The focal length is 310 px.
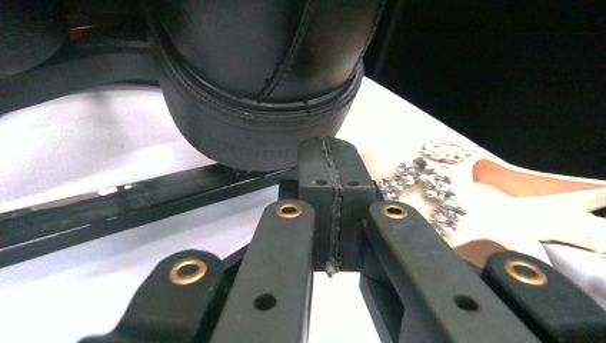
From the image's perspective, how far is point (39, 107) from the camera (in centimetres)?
27.0

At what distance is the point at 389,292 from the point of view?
0.254ft

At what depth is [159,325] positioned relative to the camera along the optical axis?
0.048 meters

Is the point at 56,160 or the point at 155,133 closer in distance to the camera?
the point at 56,160

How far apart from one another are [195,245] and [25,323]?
0.084 meters

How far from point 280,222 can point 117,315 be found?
13.6 cm

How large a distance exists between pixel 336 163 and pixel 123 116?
0.850 ft

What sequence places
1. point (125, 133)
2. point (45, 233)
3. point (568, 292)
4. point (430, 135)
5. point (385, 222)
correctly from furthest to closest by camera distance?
1. point (430, 135)
2. point (125, 133)
3. point (45, 233)
4. point (385, 222)
5. point (568, 292)

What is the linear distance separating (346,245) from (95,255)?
161mm

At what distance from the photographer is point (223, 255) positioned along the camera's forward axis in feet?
0.639

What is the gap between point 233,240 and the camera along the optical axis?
20.5 centimetres

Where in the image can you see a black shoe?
(260, 70)

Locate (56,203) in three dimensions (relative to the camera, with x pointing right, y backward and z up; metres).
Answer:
(-0.148, -0.185, -0.019)

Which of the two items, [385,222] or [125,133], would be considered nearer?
[385,222]

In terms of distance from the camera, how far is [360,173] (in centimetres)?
9.4

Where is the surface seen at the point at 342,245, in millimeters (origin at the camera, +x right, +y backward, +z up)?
(11, -91, -21)

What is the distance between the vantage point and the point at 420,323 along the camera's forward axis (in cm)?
5.3

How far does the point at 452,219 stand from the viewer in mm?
136
